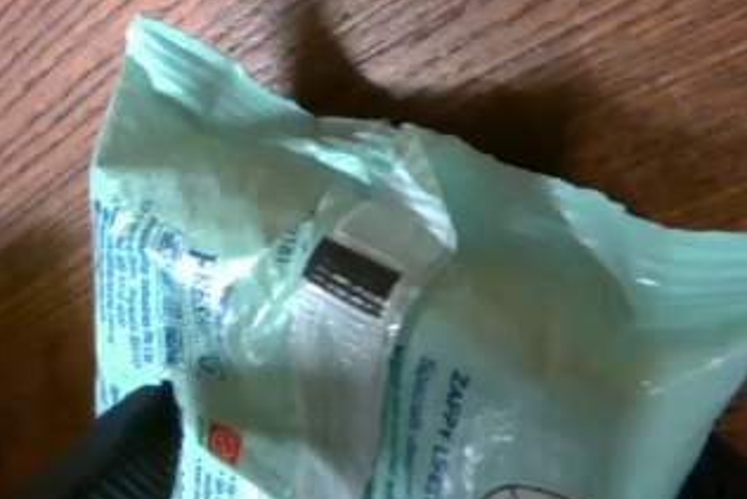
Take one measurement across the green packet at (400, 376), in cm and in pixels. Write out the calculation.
Physical size ≈ 6.9 cm
Edges: (94, 270), (686, 475)
Apparent size = √((686 - 94)² + (475 - 270)²) = 626 px
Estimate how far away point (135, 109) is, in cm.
9.6
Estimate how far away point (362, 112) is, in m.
0.105
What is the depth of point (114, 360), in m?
0.094
